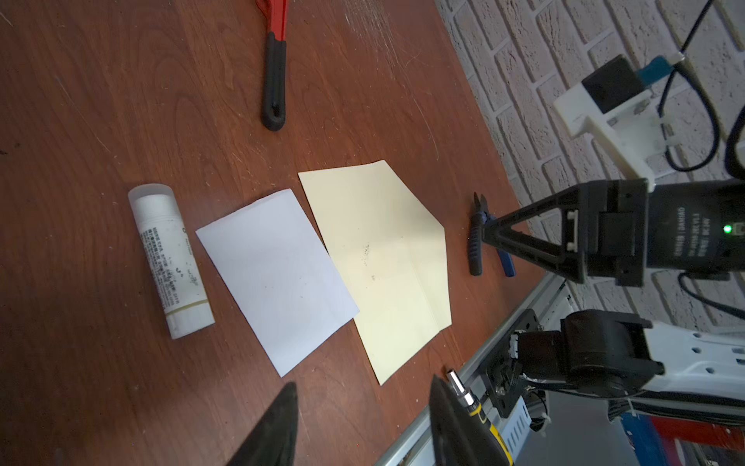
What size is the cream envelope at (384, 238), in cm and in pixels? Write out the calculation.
Physical span: about 22.0 cm
Edge pixels: (357, 166), (425, 344)
Apparent span = sqrt((425 - 357)^2 + (344 - 166)^2) = 191 px
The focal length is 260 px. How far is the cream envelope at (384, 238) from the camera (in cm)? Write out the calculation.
Depth = focal length * physical span / apparent span = 260 * 22.0 / 191 = 29.9 cm
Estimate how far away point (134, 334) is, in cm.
17.0
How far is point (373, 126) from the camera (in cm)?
37.0
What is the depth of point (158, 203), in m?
0.177
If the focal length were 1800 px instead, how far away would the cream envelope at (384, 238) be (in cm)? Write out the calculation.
Depth = focal length * physical span / apparent span = 1800 * 22.0 / 191 = 207.3 cm
